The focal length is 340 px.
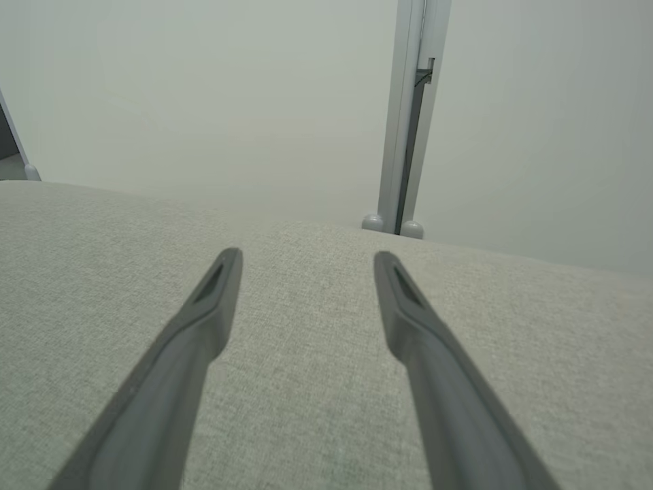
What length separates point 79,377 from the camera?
6.37 inches

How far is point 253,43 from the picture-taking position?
0.529 m

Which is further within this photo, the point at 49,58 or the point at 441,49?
the point at 49,58

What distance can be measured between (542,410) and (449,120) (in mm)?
440

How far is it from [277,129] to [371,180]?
191 millimetres

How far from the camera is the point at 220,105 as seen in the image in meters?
0.601

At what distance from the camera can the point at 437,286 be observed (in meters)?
0.242

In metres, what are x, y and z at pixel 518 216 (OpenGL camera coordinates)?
(0.303, 0.045, -0.535)

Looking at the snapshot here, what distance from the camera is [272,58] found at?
533 millimetres

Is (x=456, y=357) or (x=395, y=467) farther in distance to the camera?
(x=395, y=467)

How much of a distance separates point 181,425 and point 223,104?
2.072ft

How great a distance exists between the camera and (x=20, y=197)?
390mm

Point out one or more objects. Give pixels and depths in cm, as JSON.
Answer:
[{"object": "grey upright post", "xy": [409, 115], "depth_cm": 52.1}]

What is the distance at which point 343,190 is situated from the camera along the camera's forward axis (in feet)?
1.989

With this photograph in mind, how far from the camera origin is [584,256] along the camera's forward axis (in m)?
0.528

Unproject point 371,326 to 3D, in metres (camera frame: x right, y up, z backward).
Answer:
(0.026, -0.048, -0.201)

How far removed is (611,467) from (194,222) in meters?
0.335

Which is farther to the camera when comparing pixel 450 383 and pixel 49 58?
pixel 49 58
